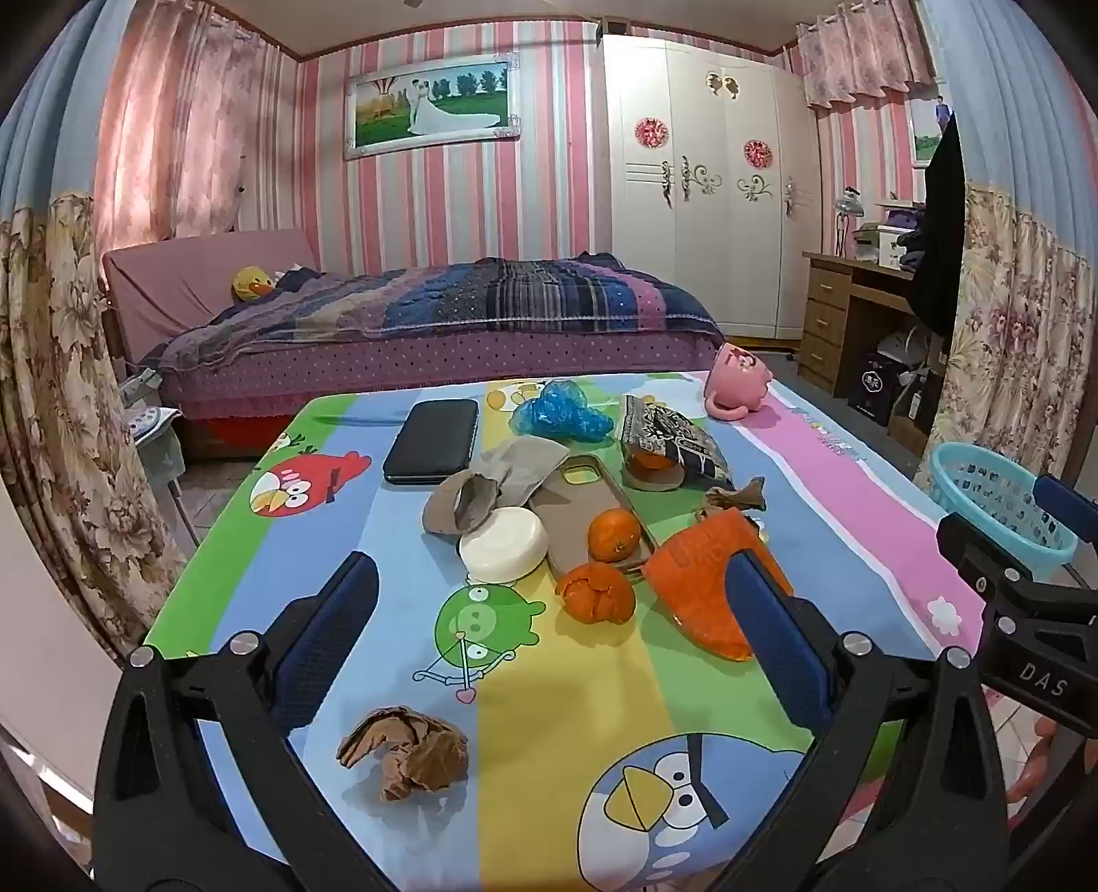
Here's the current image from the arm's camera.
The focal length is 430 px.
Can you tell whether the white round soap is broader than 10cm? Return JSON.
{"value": false}
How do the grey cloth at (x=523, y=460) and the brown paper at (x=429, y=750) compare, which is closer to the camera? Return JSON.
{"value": "brown paper"}
